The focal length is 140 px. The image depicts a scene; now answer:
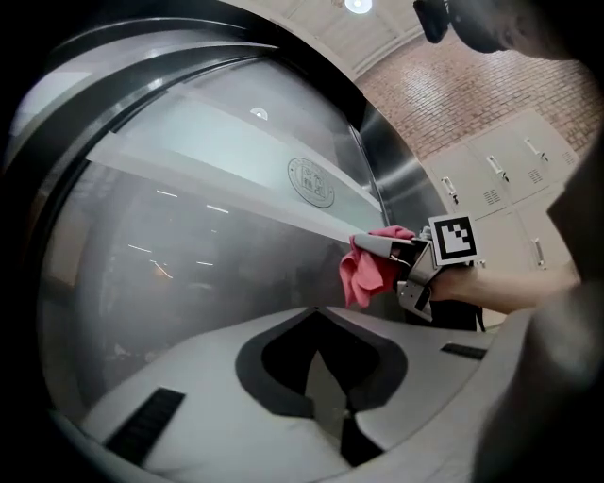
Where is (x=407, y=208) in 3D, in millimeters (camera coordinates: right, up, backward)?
(419, 127, -521)

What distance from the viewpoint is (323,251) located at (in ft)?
0.792

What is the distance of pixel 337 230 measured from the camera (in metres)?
0.287

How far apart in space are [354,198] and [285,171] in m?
0.229

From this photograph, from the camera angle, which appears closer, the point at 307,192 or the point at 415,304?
the point at 415,304

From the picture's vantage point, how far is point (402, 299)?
18.6cm

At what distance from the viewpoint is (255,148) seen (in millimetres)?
215

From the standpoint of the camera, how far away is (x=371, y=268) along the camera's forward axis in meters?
0.213

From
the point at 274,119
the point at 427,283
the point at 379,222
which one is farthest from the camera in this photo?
the point at 379,222

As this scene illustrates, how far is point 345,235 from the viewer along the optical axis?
0.301m

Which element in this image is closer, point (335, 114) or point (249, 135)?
point (249, 135)

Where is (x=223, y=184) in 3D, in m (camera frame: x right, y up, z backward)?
(-0.109, 0.071, -0.162)

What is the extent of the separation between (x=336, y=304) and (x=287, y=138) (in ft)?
1.179

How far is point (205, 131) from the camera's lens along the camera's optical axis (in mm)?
160

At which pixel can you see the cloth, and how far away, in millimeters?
(363, 269), 217 millimeters

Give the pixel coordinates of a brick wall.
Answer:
[454, 86]

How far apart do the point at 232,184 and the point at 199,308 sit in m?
0.152

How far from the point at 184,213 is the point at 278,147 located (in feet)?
0.716

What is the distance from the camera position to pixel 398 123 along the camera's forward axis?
1.181 meters
